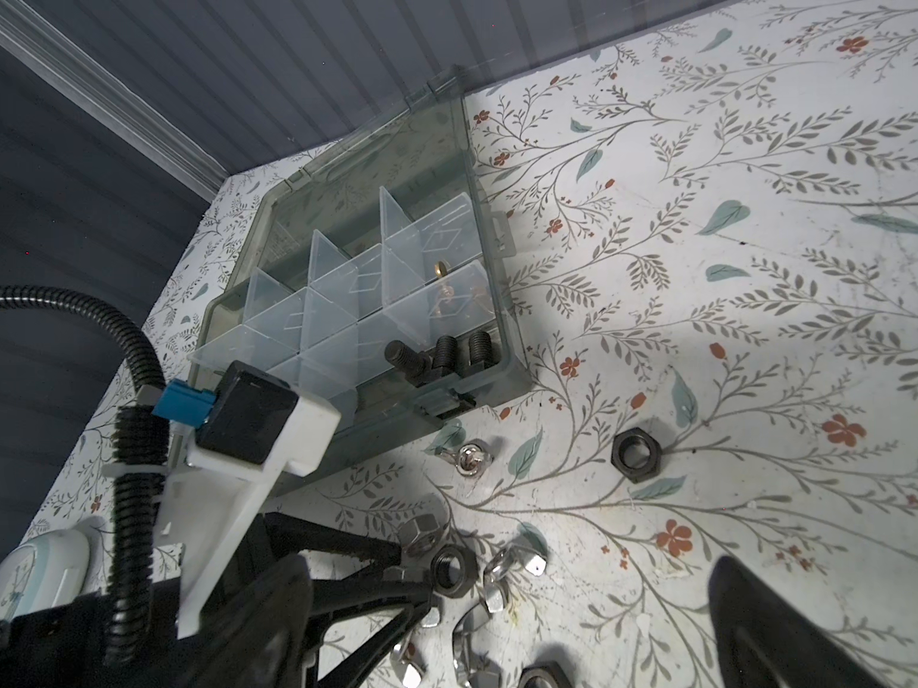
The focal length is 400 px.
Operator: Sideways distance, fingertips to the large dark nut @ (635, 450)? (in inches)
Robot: Around 2.6 in right.
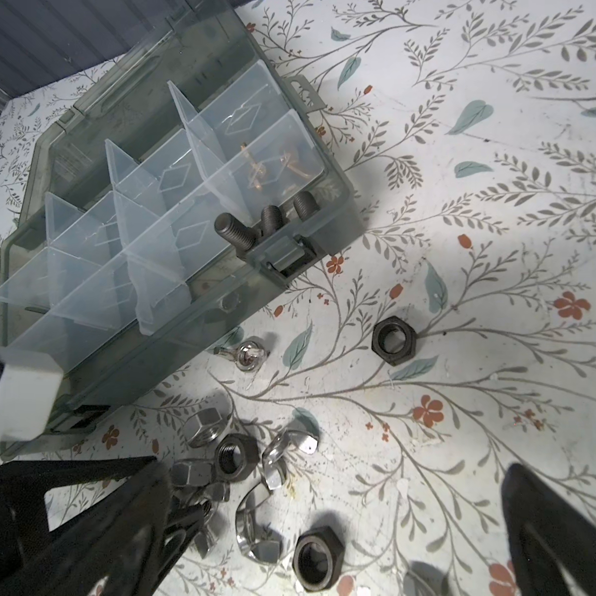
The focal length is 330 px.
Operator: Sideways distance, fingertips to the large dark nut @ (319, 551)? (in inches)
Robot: Around 0.4 in left.
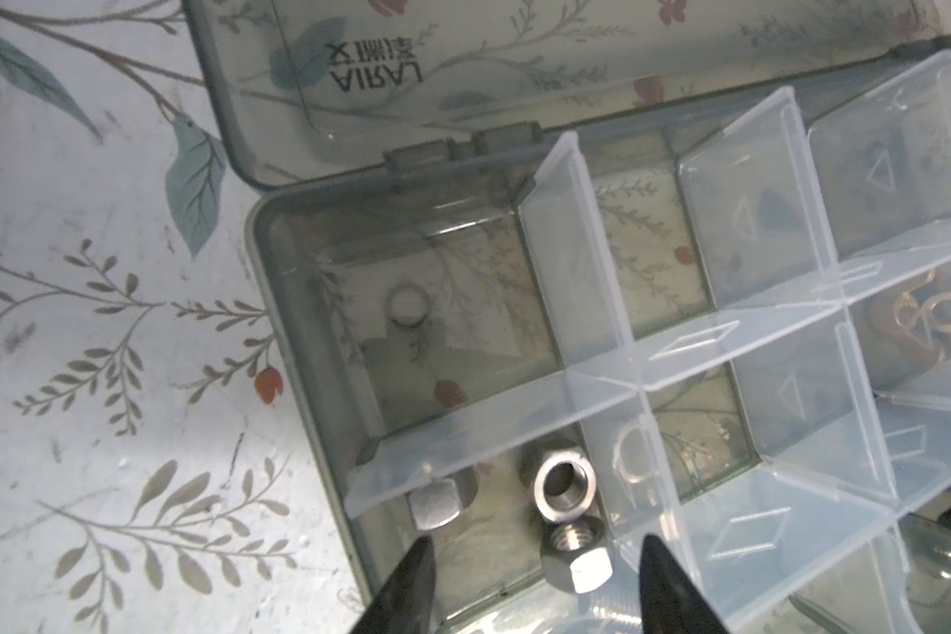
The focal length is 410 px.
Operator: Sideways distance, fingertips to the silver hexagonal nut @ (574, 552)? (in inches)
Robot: Around 0.5 in right.
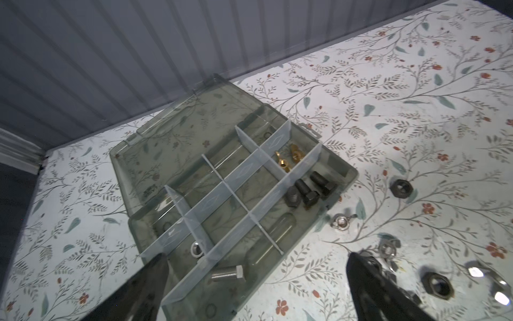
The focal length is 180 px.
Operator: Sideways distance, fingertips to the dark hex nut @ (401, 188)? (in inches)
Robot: Around 8.5 in right.
